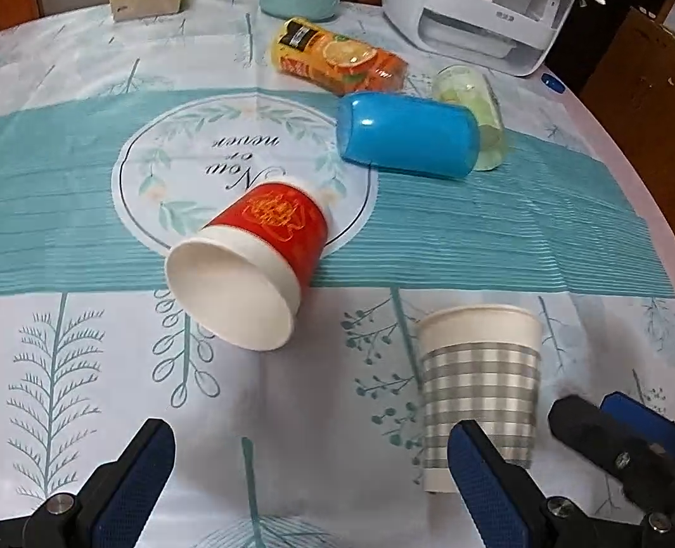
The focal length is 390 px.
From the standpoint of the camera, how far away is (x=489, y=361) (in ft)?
0.53

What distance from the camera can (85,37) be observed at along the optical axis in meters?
0.38

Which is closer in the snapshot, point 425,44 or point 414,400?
point 414,400

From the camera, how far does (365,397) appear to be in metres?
0.20

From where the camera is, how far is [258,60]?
0.38 metres

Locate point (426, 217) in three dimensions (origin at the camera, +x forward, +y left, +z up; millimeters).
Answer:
(293, -69, 44)

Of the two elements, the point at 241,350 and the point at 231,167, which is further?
the point at 231,167

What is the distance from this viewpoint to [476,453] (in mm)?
92

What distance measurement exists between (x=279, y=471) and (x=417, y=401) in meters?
0.09

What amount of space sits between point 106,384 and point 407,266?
20.1 centimetres

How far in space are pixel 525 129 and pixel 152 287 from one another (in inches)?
18.05

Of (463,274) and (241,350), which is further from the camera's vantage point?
(463,274)

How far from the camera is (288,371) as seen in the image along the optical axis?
20.3cm

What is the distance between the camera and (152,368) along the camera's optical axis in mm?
187

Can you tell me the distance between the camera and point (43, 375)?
0.546ft

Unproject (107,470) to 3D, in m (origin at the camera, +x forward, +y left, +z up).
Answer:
(0.076, 0.057, -0.048)

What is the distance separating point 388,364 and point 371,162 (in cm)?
15.8
